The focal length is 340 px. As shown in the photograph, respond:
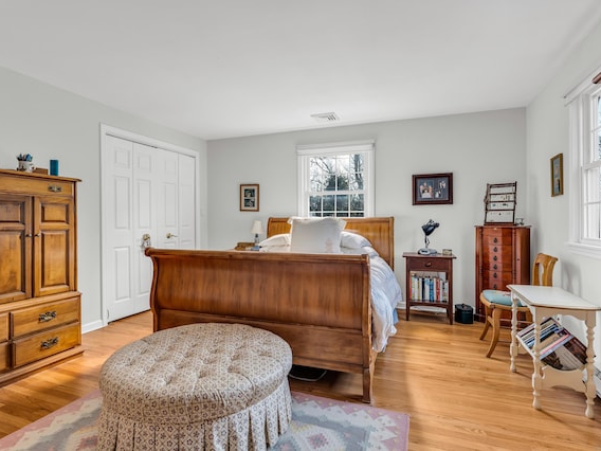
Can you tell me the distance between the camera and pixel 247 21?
7.10ft

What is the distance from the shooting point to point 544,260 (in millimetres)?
2872

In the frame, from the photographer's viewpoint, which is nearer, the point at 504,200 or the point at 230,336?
the point at 230,336

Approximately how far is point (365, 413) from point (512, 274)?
7.90ft

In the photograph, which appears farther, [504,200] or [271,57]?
[504,200]

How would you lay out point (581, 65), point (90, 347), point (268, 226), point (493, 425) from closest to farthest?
point (493, 425), point (581, 65), point (90, 347), point (268, 226)

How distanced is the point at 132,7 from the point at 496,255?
3793mm

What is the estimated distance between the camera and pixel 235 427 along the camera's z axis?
1.48m

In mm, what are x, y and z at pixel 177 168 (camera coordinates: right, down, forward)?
(-1762, -807, 4753)

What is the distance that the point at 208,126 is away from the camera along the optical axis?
179 inches

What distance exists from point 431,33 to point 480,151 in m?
2.14

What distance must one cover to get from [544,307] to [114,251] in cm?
402

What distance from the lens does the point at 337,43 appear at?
245 centimetres

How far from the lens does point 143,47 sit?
2454mm

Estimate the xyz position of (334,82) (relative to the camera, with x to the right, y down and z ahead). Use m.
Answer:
(0.31, -1.33, 3.12)

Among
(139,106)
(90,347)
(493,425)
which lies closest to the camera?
(493,425)

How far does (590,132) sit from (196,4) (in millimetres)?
2911

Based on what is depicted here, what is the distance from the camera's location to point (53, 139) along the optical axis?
124 inches

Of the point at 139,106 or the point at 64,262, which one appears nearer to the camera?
the point at 64,262

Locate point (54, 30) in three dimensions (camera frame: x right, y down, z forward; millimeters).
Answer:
(-1657, -1313, 2224)

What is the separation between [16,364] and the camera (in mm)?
2390

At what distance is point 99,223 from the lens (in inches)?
141

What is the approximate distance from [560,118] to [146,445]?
3.77 metres
